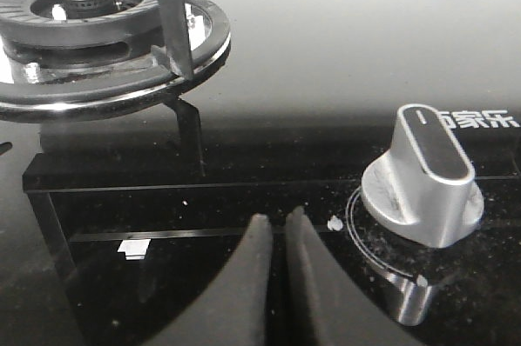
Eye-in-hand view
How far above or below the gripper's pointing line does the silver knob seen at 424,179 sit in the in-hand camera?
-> 0.7 centimetres up.
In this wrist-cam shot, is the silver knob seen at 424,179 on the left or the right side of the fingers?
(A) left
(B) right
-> (B)
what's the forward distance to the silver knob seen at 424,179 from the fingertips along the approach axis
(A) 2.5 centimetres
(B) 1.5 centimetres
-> (A)
